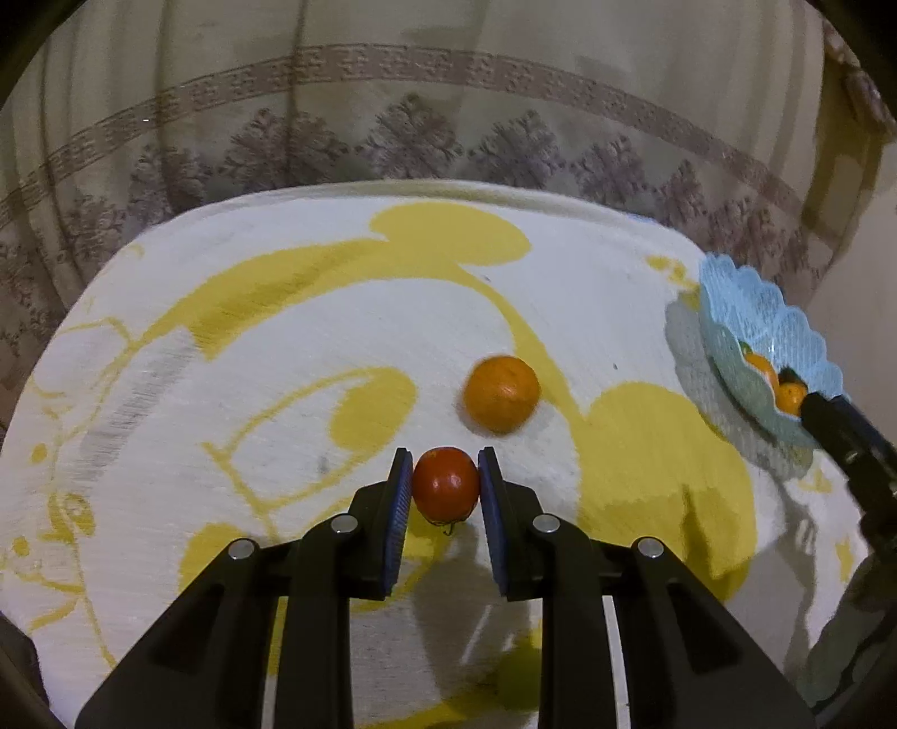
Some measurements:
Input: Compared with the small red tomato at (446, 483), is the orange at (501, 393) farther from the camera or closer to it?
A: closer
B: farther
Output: B
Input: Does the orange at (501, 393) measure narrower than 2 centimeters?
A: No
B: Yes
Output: A
